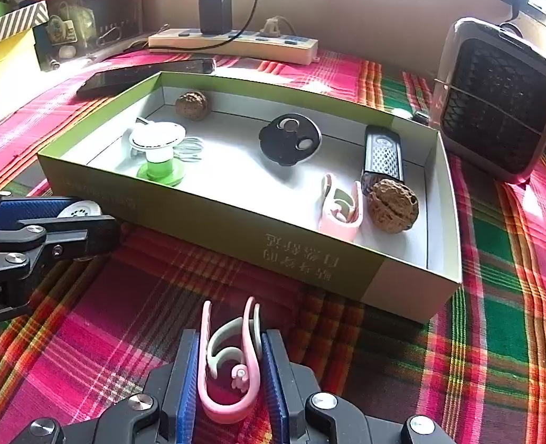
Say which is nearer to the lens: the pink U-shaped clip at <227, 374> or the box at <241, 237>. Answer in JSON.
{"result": "pink U-shaped clip"}
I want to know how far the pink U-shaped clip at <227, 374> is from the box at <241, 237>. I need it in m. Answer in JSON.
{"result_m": 0.064}
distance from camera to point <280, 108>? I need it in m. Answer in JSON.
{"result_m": 0.255}
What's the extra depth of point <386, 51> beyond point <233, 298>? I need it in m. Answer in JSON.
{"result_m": 0.343}
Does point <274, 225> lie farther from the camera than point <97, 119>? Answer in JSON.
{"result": false}
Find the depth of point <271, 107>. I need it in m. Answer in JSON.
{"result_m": 0.257}
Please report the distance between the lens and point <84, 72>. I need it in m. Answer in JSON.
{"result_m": 0.388}
